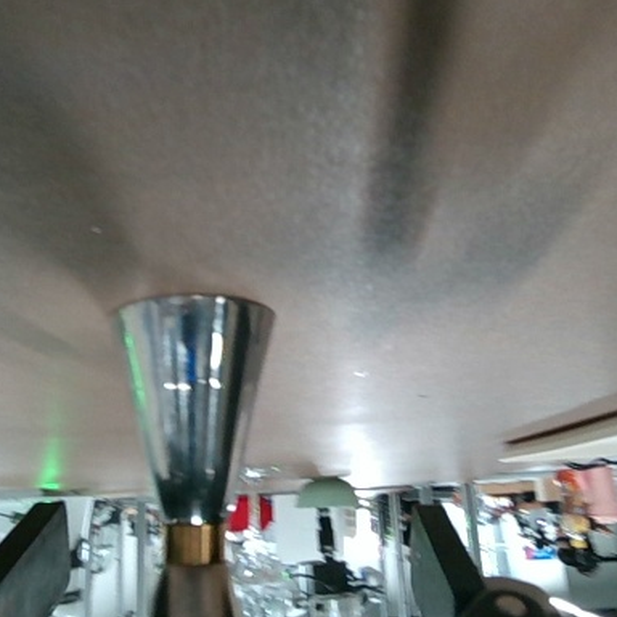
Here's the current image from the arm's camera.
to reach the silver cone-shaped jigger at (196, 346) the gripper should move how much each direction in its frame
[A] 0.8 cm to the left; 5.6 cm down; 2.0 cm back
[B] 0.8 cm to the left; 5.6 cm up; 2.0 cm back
B
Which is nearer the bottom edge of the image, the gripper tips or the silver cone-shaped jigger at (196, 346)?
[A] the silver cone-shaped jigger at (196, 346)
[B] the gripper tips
B
